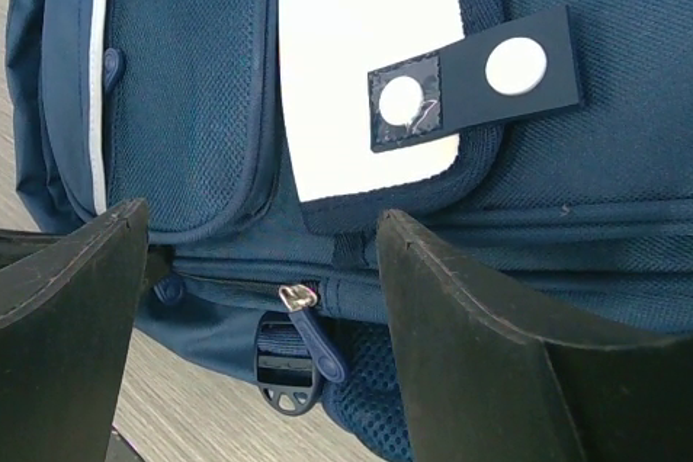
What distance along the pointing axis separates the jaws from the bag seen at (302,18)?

about 6.7 centimeters

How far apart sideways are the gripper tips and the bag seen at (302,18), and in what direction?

1.3 centimeters to the right

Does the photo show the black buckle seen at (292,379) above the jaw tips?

no

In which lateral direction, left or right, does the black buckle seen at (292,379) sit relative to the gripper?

right

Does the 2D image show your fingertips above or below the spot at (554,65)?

below

